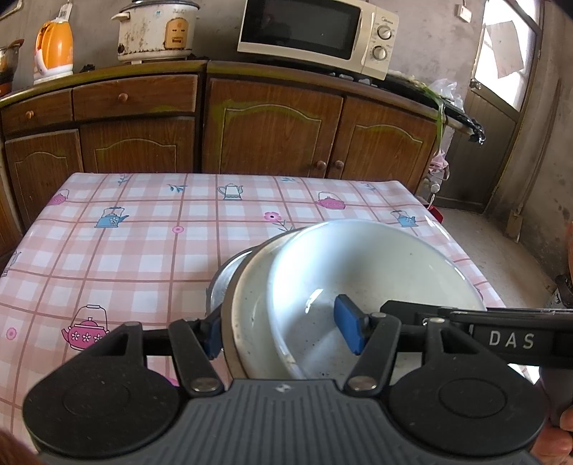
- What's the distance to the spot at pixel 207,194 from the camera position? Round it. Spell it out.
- Fifty-one centimetres.
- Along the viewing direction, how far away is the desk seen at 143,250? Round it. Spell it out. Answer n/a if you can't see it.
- Thirty-six centimetres.
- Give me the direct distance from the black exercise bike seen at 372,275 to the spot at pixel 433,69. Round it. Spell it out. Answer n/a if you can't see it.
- n/a
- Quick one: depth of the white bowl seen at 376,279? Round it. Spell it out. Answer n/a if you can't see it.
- Seventeen centimetres.
